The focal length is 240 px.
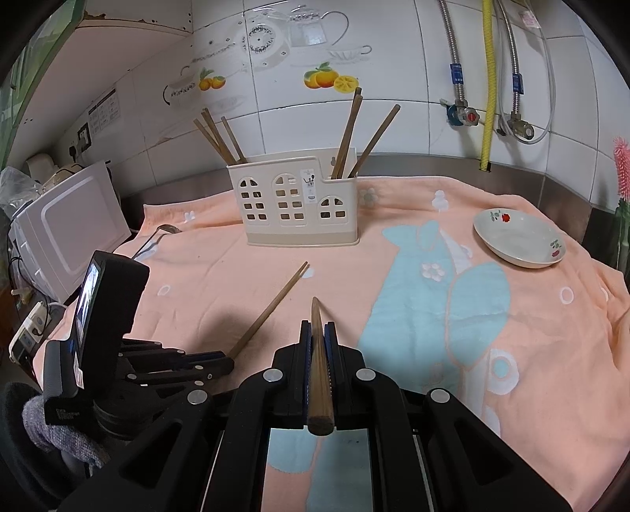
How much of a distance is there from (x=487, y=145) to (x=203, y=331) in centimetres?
57.7

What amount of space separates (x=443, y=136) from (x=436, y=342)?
0.389m

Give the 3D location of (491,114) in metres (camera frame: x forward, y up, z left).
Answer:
(0.297, 0.293, -0.339)

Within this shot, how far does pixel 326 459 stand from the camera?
0.463ft

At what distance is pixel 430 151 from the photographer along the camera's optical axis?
0.397 m

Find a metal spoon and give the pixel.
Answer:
[170,229]

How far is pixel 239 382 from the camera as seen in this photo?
0.204m

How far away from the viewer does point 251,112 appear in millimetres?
403

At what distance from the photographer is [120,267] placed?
97mm

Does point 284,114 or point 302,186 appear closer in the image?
point 302,186

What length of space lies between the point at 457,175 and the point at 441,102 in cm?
14.9

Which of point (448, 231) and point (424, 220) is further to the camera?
point (424, 220)

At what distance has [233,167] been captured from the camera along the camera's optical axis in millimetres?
329

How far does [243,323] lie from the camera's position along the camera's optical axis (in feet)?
0.873

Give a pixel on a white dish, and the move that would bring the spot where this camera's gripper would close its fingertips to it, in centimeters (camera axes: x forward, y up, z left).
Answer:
[520,238], offset (18.8, 8.9, -37.0)

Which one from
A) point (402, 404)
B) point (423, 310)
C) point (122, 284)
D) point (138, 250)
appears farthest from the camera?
point (138, 250)

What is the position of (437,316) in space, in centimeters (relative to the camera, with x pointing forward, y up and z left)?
(23.9, -5.4, -13.5)

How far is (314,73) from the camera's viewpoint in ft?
1.123

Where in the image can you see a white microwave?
(67, 225)

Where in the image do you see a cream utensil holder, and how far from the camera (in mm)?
[299,205], 347 mm

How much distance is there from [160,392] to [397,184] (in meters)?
0.459
